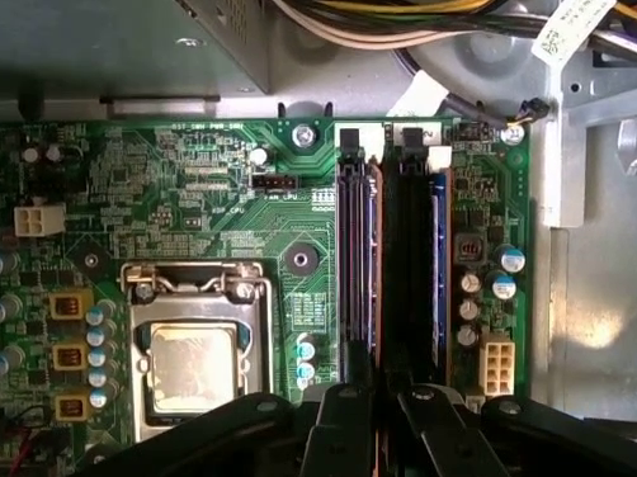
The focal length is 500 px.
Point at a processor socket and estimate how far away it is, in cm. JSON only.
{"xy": [196, 355], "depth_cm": 17.6}
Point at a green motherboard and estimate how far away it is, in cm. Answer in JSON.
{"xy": [136, 275], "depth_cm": 17.6}
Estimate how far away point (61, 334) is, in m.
0.180
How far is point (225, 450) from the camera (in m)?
0.092
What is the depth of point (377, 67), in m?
0.181
